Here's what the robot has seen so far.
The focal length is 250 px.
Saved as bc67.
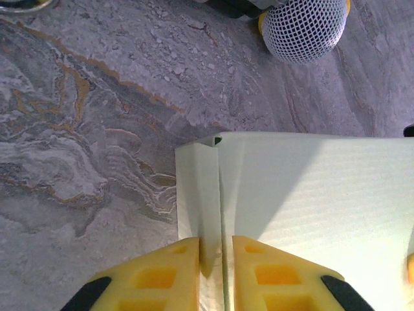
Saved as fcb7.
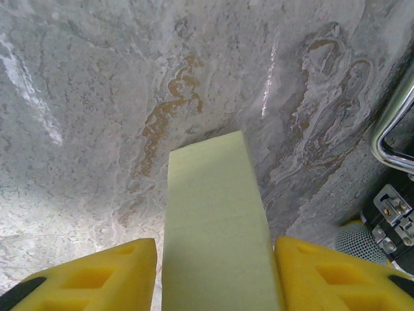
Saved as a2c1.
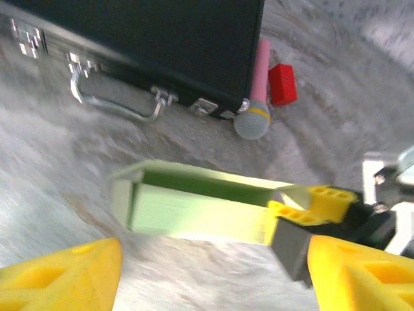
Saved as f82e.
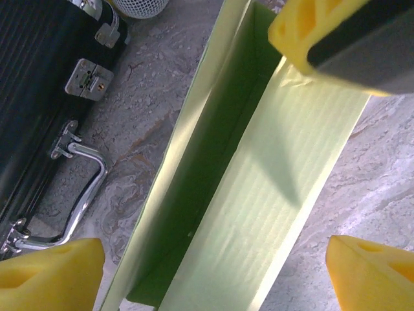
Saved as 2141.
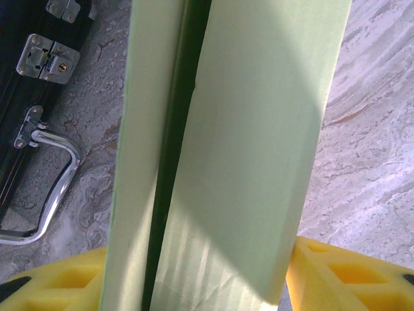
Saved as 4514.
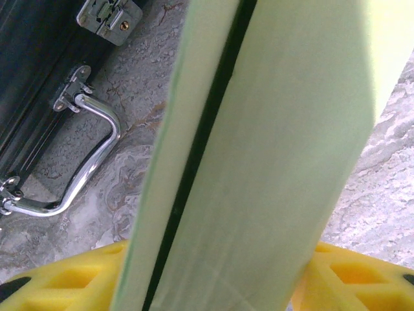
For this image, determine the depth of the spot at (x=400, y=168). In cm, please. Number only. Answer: 14.7
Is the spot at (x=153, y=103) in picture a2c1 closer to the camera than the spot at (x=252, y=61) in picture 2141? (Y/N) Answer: N
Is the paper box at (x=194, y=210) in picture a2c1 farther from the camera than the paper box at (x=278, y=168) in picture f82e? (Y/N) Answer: Y
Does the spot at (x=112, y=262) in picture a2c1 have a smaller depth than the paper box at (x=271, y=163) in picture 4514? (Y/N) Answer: N
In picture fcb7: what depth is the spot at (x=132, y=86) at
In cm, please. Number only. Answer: 10.0
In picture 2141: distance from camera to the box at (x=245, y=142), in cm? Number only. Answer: 6.8
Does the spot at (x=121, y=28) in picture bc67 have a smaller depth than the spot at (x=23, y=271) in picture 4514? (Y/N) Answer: Y
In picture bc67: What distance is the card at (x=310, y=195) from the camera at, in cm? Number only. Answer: 11.4
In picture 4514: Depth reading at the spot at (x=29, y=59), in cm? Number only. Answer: 12.7
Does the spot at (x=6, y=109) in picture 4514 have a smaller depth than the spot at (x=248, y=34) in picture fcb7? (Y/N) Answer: N
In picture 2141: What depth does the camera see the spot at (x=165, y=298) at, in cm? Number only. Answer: 7.5
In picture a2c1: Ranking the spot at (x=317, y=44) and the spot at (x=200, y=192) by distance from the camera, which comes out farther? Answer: spot at (x=317, y=44)
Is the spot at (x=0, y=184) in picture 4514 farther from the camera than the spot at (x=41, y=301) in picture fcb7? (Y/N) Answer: Y
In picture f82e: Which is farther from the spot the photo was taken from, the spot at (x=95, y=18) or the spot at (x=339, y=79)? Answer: spot at (x=95, y=18)
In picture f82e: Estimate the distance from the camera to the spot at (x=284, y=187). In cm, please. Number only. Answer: 9.0
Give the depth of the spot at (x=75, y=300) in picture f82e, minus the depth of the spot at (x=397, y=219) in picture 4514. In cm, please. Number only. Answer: -7.4
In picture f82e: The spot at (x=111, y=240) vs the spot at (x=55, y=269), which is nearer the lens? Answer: spot at (x=55, y=269)
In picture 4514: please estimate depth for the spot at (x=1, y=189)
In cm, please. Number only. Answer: 17.2
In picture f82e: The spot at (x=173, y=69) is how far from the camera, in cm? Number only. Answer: 20.9
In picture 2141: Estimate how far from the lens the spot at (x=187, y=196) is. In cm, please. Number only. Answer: 7.1
